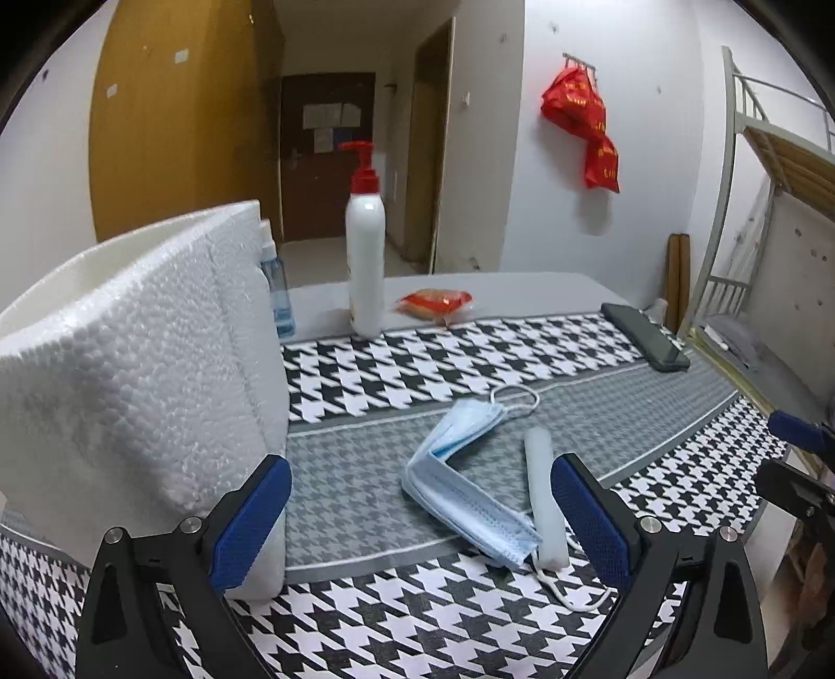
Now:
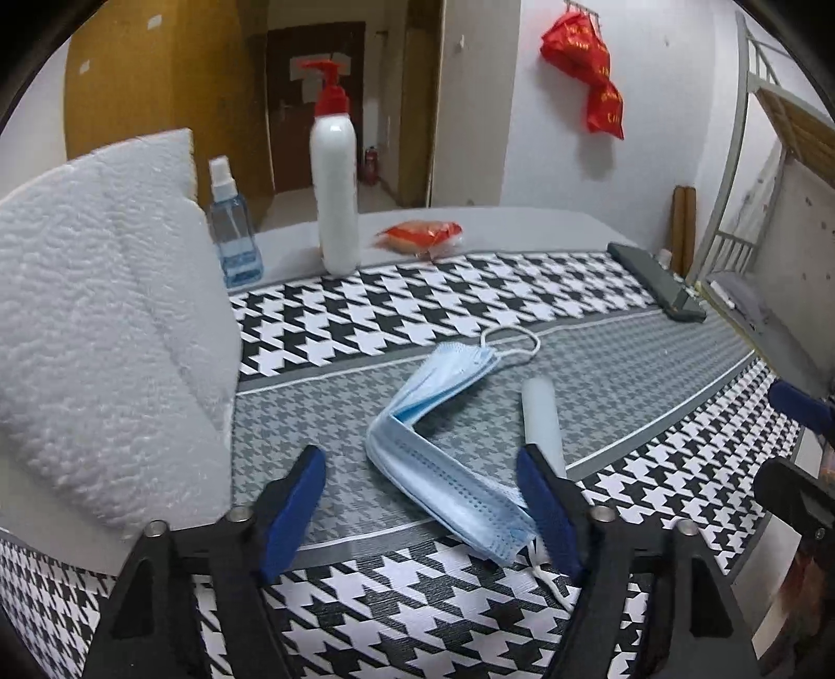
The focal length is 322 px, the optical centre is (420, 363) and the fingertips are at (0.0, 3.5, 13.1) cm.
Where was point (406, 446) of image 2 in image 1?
[439, 477]
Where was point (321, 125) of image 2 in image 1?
[356, 202]
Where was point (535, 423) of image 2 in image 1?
[534, 464]
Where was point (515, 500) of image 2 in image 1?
[522, 520]
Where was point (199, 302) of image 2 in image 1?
[266, 360]
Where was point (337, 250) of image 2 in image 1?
[368, 317]
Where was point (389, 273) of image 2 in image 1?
[409, 337]
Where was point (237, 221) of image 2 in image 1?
[275, 280]
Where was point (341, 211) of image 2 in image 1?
[372, 282]
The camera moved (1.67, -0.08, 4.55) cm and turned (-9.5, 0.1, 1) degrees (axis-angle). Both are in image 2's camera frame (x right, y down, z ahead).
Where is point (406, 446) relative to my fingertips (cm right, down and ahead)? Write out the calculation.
Match in image 1: (439, 477)
Lens distortion: small
Without the rotation = (439, 477) rotated by (9.5, -0.1, -1) degrees = (439, 419)
Disparity in x = 439 − 406 = 33 px
Pixels from centre = 439 − 420 = 19 px
Depth = (focal length × move right − pixels from centre × move ahead) ÷ disparity = (322 × 1.67 − 19 × 4.55) ÷ 33 = (537.74 − 86.45) ÷ 33 = 451.29 ÷ 33 = 13.7 cm
Right of the camera = (x − centre x) × depth ÷ focal length = (406 − 420) × 13.7 ÷ 322 = -0.6 cm
Down from the camera = (y − centre y) × depth ÷ focal length = (446 − 363) × 13.7 ÷ 322 = 3.5 cm
From the fingertips = (right, down, depth) − fingertips = (-0.6, 3.5, 13.7) − (0.0, 3.5, 13.1) = (-0.6, 0.0, 0.6) cm
Between the fingers? maybe
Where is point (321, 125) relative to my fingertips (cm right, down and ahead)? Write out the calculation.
Match in image 1: (356, 202)
Lens distortion: too large to triangulate
Depth by eye ≈ 19.4 cm
Right of the camera ≈ -7.8 cm
Down from the camera ≈ -18.8 cm
From the fingertips = (right, down, depth) − fingertips = (-7.8, -18.8, 19.4) − (0.0, 3.5, 13.1) = (-7.8, -22.3, 6.3) cm
Between the fingers? no
